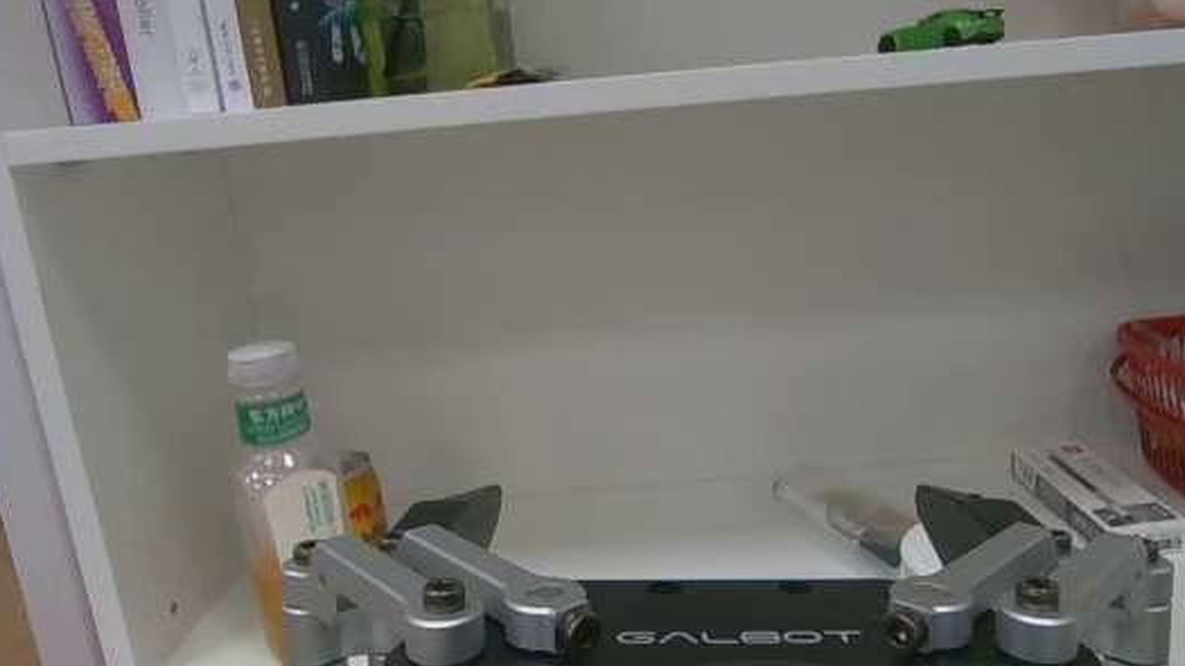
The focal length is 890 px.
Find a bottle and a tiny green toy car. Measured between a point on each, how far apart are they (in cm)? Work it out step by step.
Bottle: at (287, 484), depth ≈ 53.8 cm
Tiny green toy car: at (960, 25), depth ≈ 52.8 cm
Difference in the image plane ≈ 49.0 cm
Depth difference = 53.8 − 52.8 = 1.0 cm
Straight-line distance = √(difference in the image plane² + depth difference²) = √(49.0² + 1.0²) = 49.0 cm
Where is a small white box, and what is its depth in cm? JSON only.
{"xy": [1080, 488], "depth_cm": 65.9}
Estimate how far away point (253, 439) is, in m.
0.541
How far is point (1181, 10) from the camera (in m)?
0.541
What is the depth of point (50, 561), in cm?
79.6
